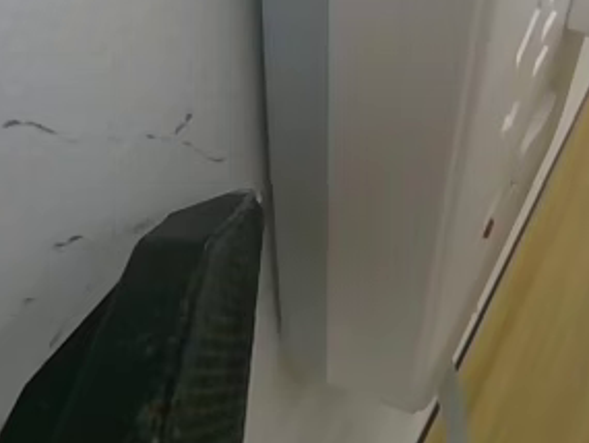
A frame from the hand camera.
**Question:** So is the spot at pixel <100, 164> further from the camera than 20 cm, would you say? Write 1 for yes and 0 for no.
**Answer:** 0

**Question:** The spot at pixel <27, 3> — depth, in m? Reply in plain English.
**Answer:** Looking through the camera, the spot at pixel <27, 3> is about 0.072 m away.

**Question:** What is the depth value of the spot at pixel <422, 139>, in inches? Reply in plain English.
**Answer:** Looking through the camera, the spot at pixel <422, 139> is about 4.0 in away.

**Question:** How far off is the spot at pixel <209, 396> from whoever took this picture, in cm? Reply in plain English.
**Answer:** In this image, the depth of the spot at pixel <209, 396> is roughly 7.3 cm.

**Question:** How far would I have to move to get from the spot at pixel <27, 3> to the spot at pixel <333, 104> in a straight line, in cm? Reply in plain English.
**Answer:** The segment joining the spot at pixel <27, 3> and the spot at pixel <333, 104> has a length of 4.0 cm.

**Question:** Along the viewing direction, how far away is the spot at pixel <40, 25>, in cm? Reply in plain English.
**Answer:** The spot at pixel <40, 25> lies at roughly 7.4 cm from the camera.

